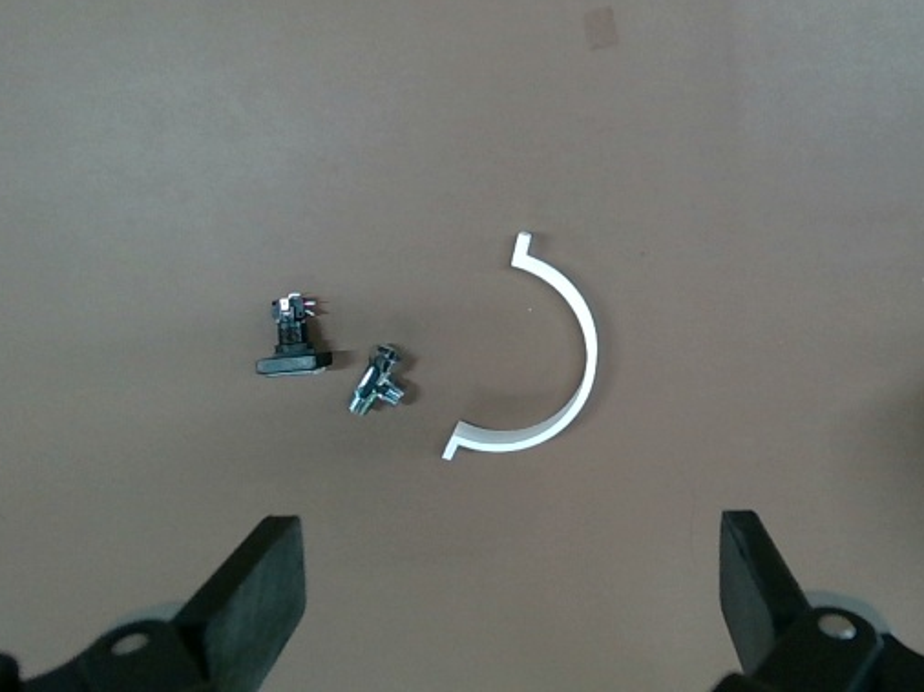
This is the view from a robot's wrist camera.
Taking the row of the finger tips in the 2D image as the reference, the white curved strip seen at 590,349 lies above it.
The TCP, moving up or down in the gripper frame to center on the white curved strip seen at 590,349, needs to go 4.0 centimeters down.
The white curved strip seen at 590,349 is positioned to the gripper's right.
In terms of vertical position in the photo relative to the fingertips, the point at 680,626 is further down.
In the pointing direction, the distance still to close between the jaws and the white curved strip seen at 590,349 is 38.6 centimeters.
